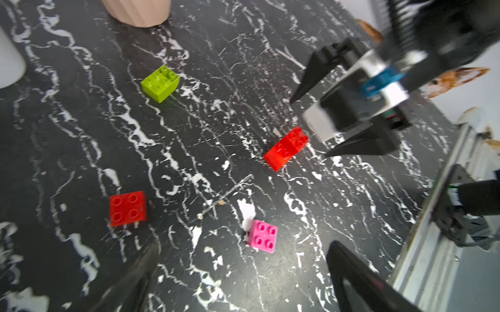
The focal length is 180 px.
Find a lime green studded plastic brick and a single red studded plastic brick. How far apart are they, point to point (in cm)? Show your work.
Lime green studded plastic brick: at (160, 83), depth: about 26.6 cm
Single red studded plastic brick: at (128, 208), depth: about 20.1 cm
Difference in the image plane: about 15.8 cm
Depth difference = 26.6 - 20.1 = 6.5 cm
Distance = sqrt(difference in the image plane^2 + depth difference^2) = sqrt(15.8^2 + 6.5^2) = 17.1 cm
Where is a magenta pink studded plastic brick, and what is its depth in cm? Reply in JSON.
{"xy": [262, 235], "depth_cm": 23.1}
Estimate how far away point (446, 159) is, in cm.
44.0
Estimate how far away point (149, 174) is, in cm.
23.7
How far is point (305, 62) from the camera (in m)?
0.413
